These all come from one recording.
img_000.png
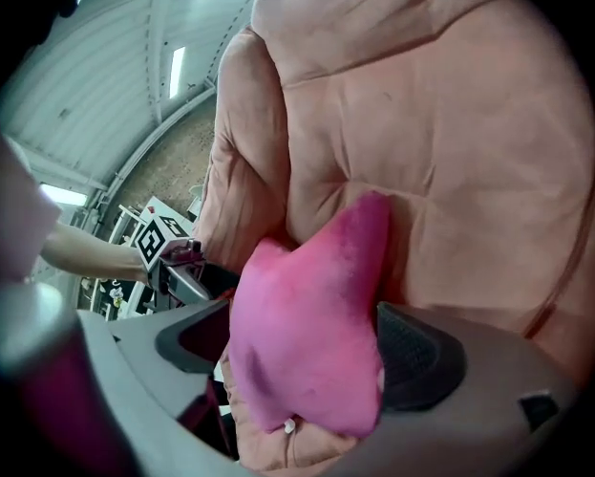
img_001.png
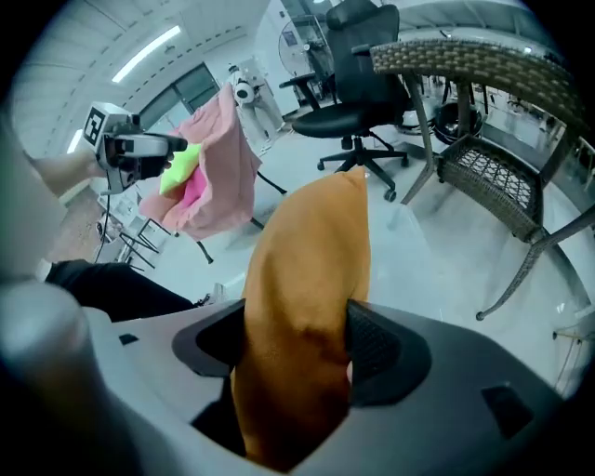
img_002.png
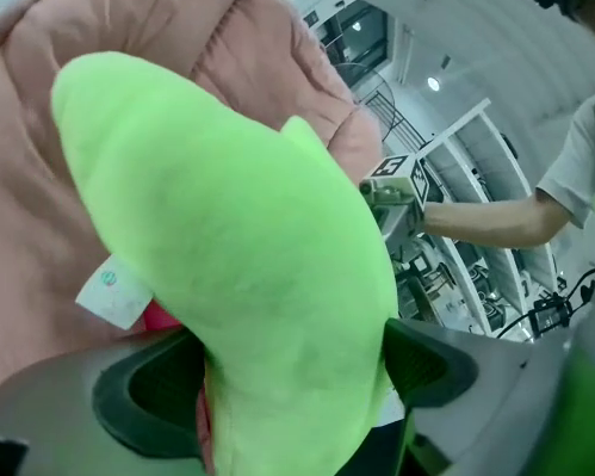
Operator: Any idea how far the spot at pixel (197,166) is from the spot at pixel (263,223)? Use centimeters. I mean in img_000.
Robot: 391.9
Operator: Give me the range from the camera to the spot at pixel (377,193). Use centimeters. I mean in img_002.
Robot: 24.9
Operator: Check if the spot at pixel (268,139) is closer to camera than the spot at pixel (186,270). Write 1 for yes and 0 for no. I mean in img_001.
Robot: 0
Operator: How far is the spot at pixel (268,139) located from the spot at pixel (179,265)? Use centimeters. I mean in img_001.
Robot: 278.9
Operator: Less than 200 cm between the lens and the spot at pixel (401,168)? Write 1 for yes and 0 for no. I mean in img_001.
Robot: 1
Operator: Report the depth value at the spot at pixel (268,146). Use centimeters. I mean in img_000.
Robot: 21.6
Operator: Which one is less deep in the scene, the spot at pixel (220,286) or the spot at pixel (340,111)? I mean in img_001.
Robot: spot at pixel (340,111)
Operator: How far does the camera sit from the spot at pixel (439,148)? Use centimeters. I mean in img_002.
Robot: 109.0
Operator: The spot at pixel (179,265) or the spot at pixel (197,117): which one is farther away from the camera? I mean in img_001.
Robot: spot at pixel (179,265)
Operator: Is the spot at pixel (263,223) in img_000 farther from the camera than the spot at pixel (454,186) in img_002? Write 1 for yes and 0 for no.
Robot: 0
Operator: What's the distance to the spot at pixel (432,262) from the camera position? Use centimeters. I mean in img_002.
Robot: 131.4
